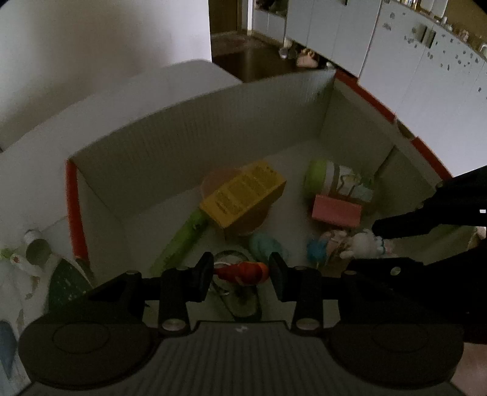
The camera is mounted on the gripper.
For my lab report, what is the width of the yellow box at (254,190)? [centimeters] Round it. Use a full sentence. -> A grasp on the yellow box at (254,190) requires a jaw opening of about 3 cm.
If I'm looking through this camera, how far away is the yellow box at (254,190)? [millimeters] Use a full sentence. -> Relative to the camera, the yellow box at (254,190) sits at a depth of 184 mm.
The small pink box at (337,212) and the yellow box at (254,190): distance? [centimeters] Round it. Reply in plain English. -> Straight-line distance, the small pink box at (337,212) to the yellow box at (254,190): 8 cm.
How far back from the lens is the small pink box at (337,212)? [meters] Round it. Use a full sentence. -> The small pink box at (337,212) is at a depth of 0.20 m.
